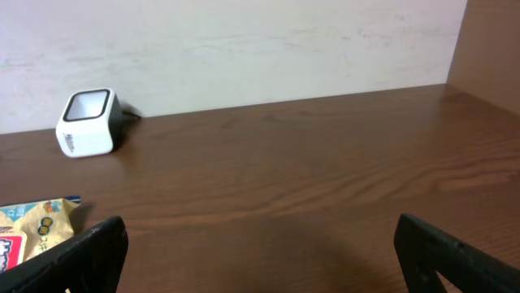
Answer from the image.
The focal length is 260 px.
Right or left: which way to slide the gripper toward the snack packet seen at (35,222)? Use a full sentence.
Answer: The snack packet seen at (35,222) lies to the gripper's left.
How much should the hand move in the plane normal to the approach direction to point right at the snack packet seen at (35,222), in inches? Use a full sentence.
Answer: The alignment correction needed for the snack packet seen at (35,222) in the gripper's own frame is 9.3 in to the left and 4.6 in down.
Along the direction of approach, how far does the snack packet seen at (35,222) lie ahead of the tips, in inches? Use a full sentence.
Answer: The snack packet seen at (35,222) lies ahead of the gripper tips, along the gripper axis, by 5.6 in.
